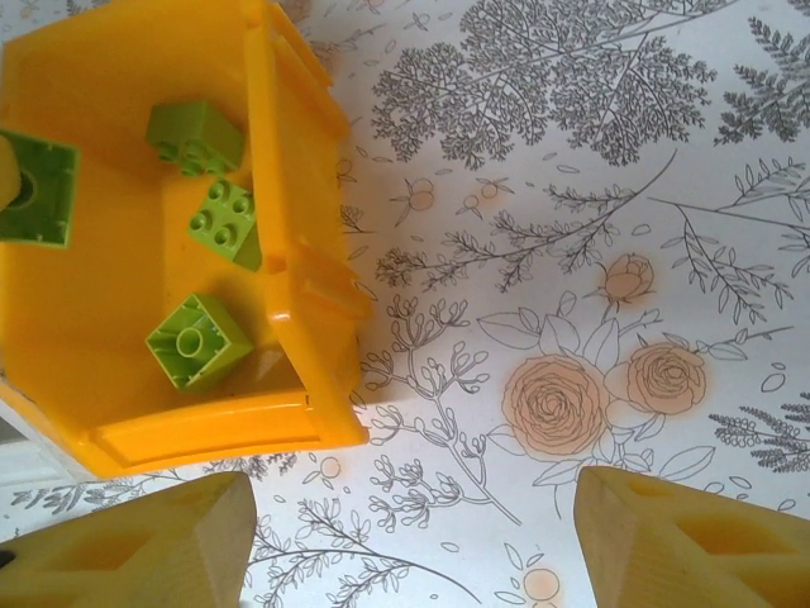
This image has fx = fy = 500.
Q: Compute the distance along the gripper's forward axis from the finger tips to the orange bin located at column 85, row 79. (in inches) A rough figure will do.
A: The along-axis distance from the fingertips to the orange bin located at column 85, row 79 works out to 6 inches.
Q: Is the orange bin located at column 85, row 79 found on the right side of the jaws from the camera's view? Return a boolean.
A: false
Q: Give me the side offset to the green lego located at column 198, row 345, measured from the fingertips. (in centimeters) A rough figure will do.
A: Lining my fingers up with the green lego located at column 198, row 345 takes a sideways move of 9 centimeters to the left.
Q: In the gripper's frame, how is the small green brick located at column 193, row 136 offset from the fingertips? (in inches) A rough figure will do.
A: In the end effector's own frame, reaching the small green brick located at column 193, row 136 takes a move of 4 inches to the left, 2 inches up and 6 inches forward.
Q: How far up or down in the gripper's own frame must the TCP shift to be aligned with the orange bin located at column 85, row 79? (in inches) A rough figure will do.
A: The gripper's vertical error to the orange bin located at column 85, row 79, expressed in its own frame, is 3 inches up.
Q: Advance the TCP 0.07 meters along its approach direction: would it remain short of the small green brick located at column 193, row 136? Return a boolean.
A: true
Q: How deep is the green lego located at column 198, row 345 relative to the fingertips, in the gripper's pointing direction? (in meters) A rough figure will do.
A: In the pointing direction, the distance still to close between the jaws and the green lego located at column 198, row 345 is 0.12 meters.
